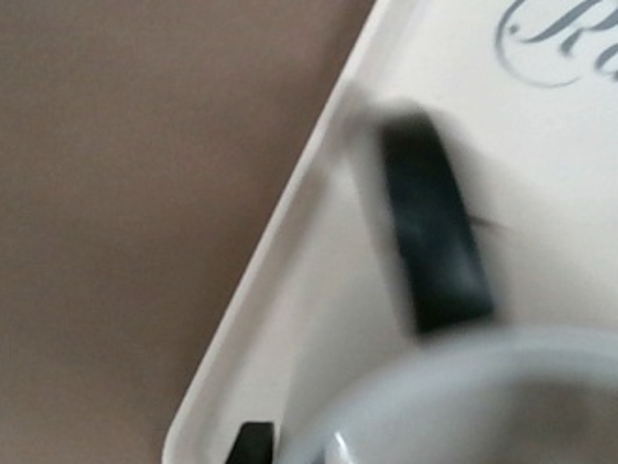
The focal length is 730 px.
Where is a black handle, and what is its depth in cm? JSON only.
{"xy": [449, 288], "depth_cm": 12.6}
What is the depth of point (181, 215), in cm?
19.7
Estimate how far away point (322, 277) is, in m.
0.194
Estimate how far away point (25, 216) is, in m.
0.200
